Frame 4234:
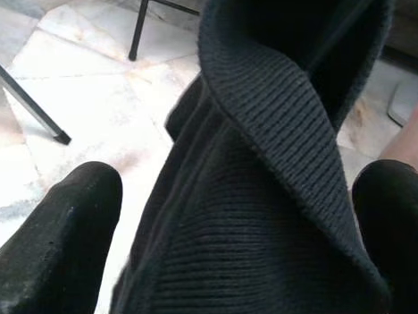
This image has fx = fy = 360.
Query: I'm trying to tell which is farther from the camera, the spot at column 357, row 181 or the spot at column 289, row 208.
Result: the spot at column 357, row 181
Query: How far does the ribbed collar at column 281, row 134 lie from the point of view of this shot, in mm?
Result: around 61 mm
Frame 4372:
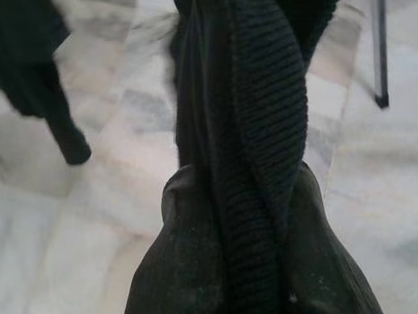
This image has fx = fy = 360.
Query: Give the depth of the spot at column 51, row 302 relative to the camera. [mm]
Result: around 682 mm
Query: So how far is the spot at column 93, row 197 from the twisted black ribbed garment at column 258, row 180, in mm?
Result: around 772 mm
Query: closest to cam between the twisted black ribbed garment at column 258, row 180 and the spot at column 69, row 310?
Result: the twisted black ribbed garment at column 258, row 180
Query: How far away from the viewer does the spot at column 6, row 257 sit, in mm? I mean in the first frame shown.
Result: around 60 mm
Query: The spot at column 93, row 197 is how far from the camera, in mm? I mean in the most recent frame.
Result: around 782 mm
